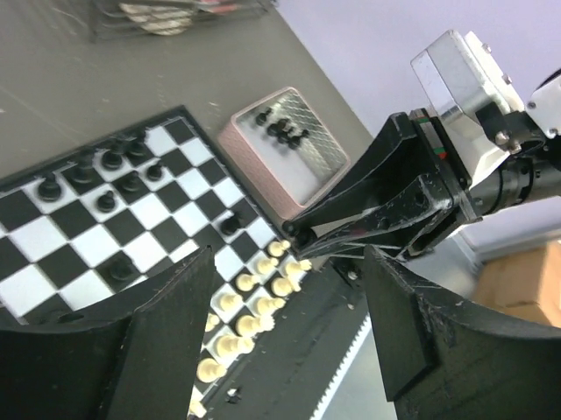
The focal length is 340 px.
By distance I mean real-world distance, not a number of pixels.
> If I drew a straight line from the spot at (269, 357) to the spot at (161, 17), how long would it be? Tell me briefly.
About 20.1 inches apart.
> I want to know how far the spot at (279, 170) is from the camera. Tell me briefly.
Looks like 22.7 inches.
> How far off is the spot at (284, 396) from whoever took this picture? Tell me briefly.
Looks like 17.0 inches.
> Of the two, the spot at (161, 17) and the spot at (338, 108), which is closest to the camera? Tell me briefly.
It's the spot at (161, 17).
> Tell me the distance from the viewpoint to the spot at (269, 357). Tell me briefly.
Roughly 17.4 inches.
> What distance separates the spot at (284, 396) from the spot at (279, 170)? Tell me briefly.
Roughly 13.3 inches.
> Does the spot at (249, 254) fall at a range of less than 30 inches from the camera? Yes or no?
Yes
